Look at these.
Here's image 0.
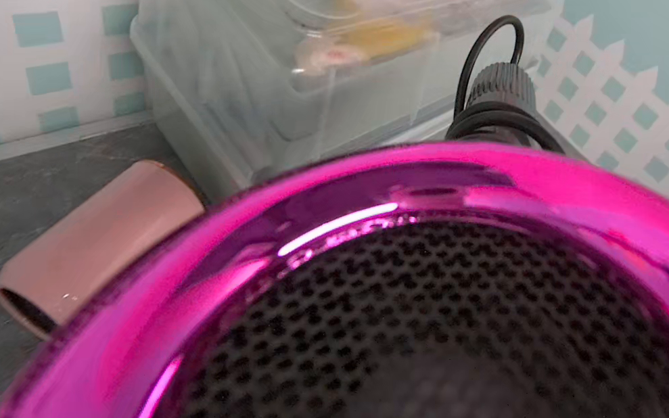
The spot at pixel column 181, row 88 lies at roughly 0.385 m from the camera.
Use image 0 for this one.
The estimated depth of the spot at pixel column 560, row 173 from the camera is 0.068 m.
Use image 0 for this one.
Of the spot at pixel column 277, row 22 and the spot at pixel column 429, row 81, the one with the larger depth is the spot at pixel column 429, row 81.
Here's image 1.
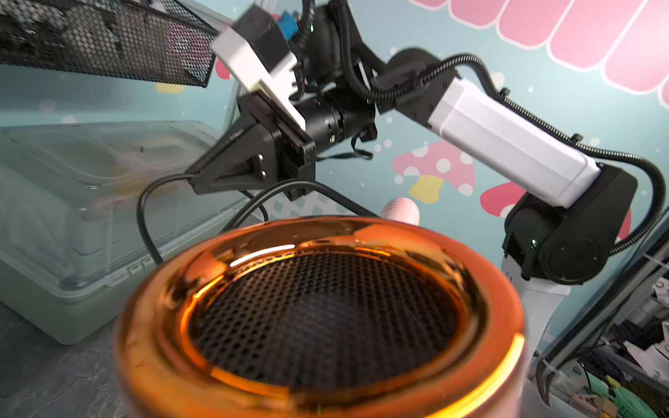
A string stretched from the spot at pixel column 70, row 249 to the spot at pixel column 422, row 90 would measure 0.415 m.
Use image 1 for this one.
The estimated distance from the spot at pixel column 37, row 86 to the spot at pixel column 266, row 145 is 0.414 m.
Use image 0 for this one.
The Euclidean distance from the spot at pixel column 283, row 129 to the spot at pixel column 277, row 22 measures 0.069 m.
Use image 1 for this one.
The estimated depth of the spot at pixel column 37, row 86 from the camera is 0.377 m.
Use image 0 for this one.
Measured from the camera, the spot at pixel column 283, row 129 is 0.327 m away.
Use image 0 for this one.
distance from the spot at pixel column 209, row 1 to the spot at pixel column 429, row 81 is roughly 0.189 m
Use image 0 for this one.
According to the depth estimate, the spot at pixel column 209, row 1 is 0.316 m from the camera.
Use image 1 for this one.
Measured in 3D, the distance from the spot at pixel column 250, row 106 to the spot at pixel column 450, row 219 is 0.589 m.
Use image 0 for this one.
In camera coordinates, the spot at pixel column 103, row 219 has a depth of 0.369 m.
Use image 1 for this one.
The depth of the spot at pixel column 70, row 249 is 0.300 m.
